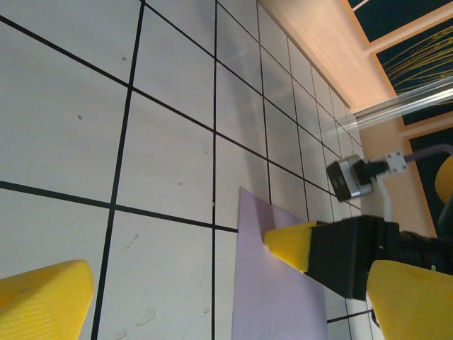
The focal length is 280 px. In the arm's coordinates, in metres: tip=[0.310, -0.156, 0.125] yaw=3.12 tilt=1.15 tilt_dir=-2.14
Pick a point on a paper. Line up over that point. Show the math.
Paper: at (279, 302)
Going straight down, the gripper lands at: (77, 283)
Error right in the picture ~ 0.219 m
Error up in the picture ~ -0.011 m
Picture right, in the arm's axes = (cos(yaw), sin(yaw)) = (cos(3.12), sin(3.12)) = (-1.000, 0.022)
Picture up, in the arm's axes = (-sin(yaw), cos(yaw)) = (-0.022, -1.000)
Move = error right * picture right + error up * picture up = 0.219 * (-1.000, 0.022) + (-0.011) * (-0.022, -1.000) = (-0.219, 0.016) m
Goal = tip + move = (0.310, -0.156) + (-0.219, 0.016) = (0.091, -0.140) m
Length of the move = sqrt((-0.219)**2 + 0.016**2) = 0.220 m
Lined up before moving (within 0.02 m)? 0.220 >= 0.02, so no
